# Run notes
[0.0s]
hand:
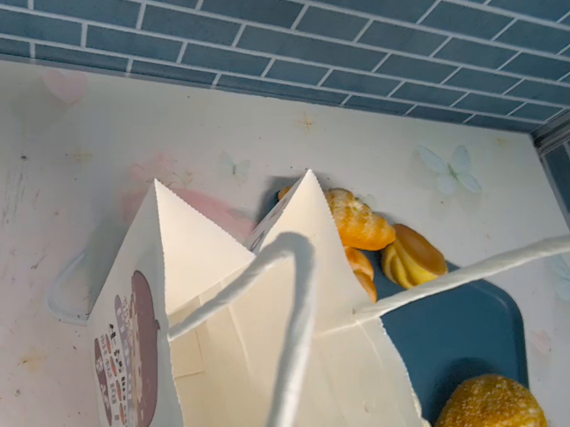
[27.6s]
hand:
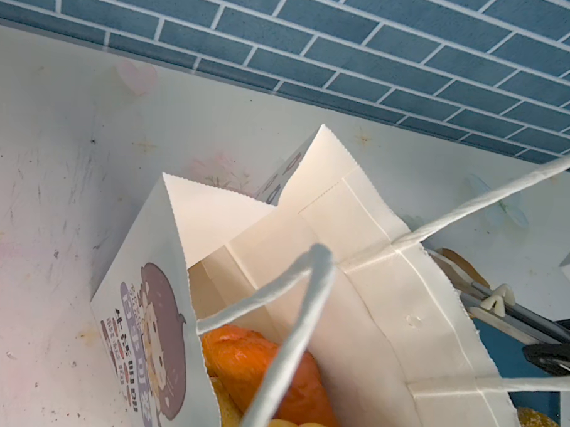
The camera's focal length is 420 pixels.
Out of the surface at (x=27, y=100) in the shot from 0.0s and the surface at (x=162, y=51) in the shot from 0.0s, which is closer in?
surface at (x=27, y=100) in the shot from 0.0s
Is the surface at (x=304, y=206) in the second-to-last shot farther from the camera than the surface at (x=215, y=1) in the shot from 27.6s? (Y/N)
N
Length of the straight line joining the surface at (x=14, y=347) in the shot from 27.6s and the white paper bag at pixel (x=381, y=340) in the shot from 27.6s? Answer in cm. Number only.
32.0
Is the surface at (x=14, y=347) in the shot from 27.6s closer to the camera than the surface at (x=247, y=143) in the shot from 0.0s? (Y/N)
Y
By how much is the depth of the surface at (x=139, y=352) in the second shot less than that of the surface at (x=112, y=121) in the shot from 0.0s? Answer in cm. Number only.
29.0
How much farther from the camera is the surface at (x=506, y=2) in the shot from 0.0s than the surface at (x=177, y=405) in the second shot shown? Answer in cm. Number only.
47.9
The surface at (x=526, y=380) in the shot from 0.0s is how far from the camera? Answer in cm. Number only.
63.0
